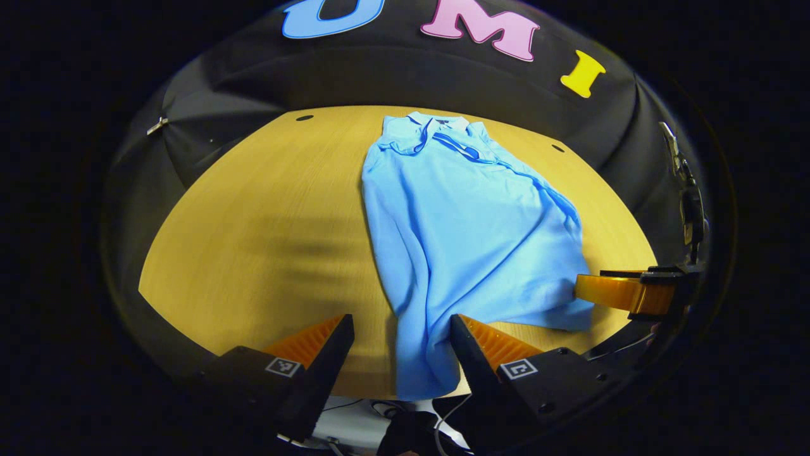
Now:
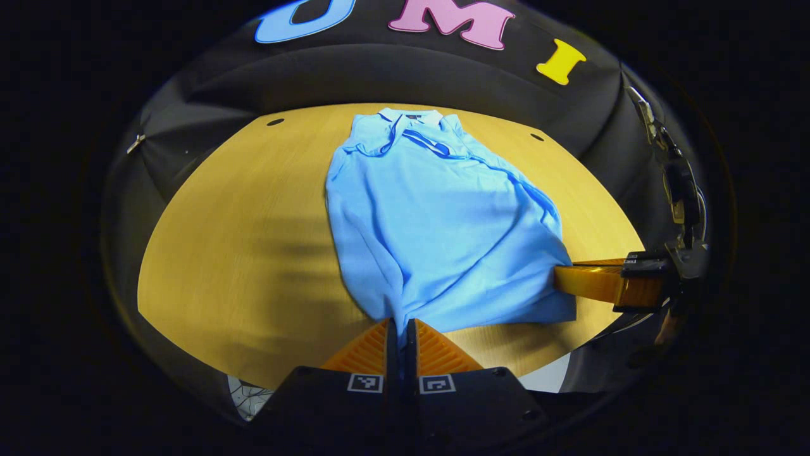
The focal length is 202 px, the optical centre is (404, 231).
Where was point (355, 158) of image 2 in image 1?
[389, 155]
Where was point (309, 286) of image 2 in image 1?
[341, 273]
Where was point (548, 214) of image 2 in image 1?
[570, 219]
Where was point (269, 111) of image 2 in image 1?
[298, 107]
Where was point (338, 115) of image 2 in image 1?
[368, 115]
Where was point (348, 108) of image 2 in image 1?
[378, 110]
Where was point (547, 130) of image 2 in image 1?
[567, 142]
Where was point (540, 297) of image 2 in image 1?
[562, 301]
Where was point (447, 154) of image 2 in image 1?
[476, 158]
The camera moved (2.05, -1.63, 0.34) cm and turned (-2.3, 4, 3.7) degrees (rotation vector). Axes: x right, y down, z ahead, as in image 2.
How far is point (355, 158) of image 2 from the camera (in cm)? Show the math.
In image 1: (389, 155)
Lens distortion: too large to triangulate
Depth ≈ 28.2 cm
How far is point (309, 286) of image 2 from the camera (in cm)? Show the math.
In image 1: (341, 273)
Lens distortion: too large to triangulate
Depth ≈ 15.8 cm
